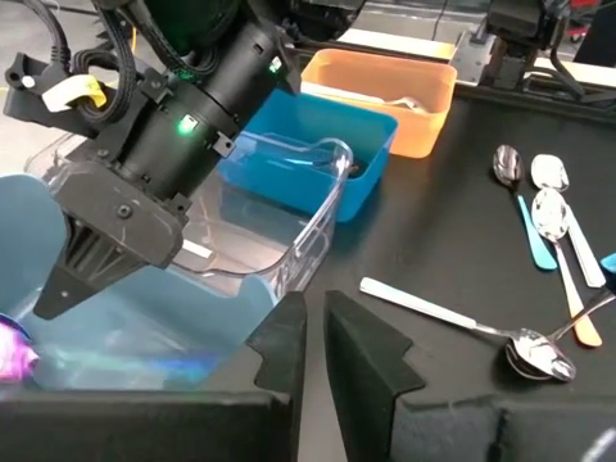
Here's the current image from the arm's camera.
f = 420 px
How far is the surface at (68, 90) from me, looking through this camera? -> 19.2 cm
The surface at (155, 256) closer than 40 cm to the lens? -> Yes
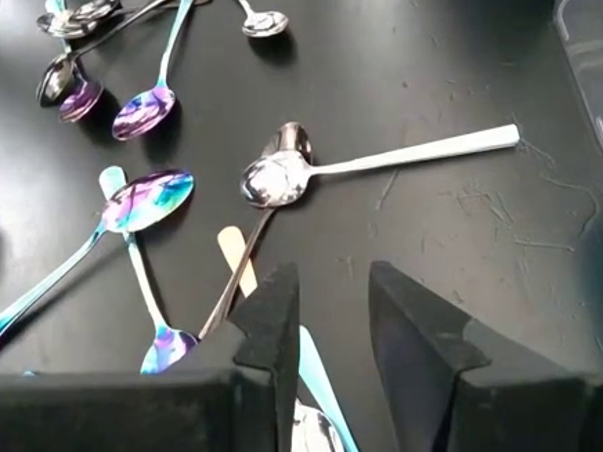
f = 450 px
How far is the surface at (418, 438) from me, looking through this camera? -> 7.6 cm
The surface at (285, 51) closer than 57 cm to the lens? -> Yes
